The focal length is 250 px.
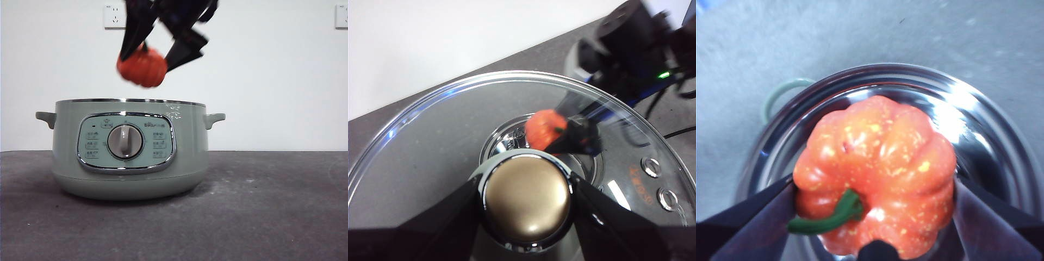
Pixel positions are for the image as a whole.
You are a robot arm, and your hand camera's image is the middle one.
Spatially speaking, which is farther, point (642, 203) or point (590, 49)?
point (590, 49)

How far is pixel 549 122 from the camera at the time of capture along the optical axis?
0.751 ft

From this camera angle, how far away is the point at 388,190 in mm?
572

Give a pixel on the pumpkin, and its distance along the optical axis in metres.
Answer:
(545, 129), 0.227 metres

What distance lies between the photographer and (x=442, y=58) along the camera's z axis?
2.547ft

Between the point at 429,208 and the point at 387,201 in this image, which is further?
the point at 387,201

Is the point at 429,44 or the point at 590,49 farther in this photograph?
the point at 429,44

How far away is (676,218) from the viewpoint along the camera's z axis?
0.580 feet

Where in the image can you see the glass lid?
(430,147)

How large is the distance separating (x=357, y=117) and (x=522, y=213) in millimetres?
836

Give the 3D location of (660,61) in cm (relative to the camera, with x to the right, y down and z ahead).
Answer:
(14.7, -7.6, 27.4)

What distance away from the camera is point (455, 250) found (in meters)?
0.090

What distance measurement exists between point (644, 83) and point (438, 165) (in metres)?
0.346

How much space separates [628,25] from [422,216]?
25.8 cm

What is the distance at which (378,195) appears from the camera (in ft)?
1.734

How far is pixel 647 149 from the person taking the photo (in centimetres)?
20.2

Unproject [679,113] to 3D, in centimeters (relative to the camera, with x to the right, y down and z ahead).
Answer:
(44.3, -5.1, 72.0)

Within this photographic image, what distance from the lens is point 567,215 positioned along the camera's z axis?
0.105 m

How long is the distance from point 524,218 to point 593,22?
3.880ft
